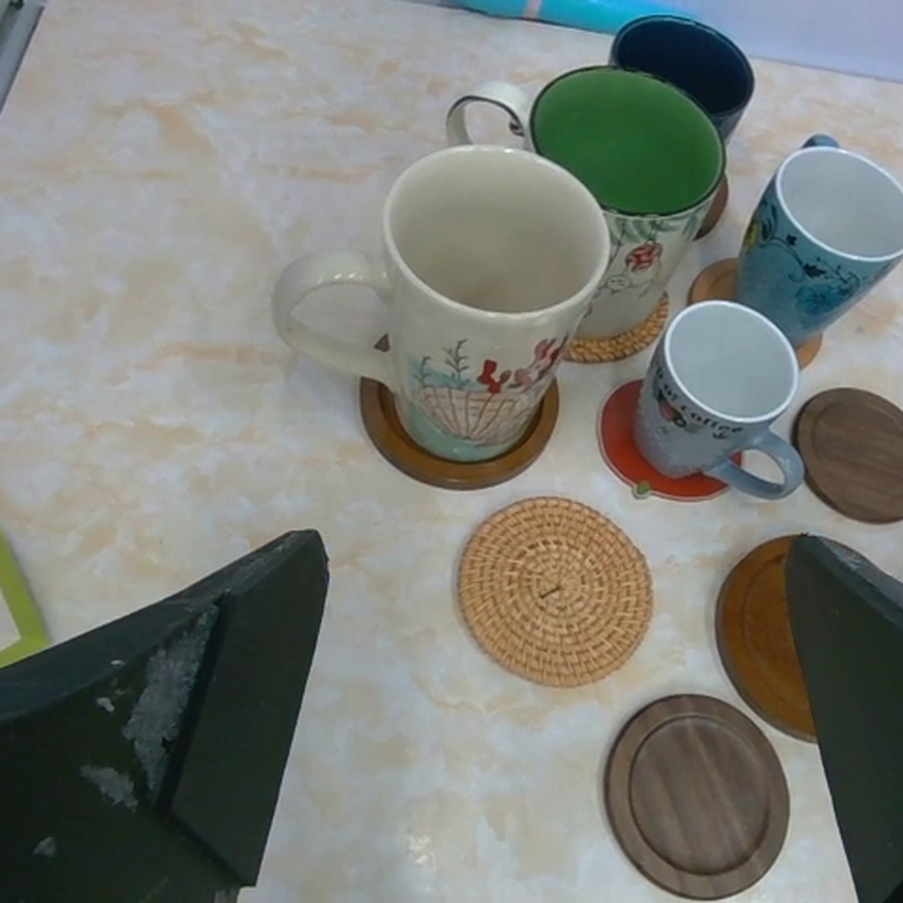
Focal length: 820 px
Suppose the image is cut in two down the middle and only the left piece is saved. Is the dark wooden coaster @ (693, 779) in the saved piece?
Answer:
No
Would turning the camera to the right make the small cup @ (721, 375) drift toward the edge of the frame?
Answer:
No
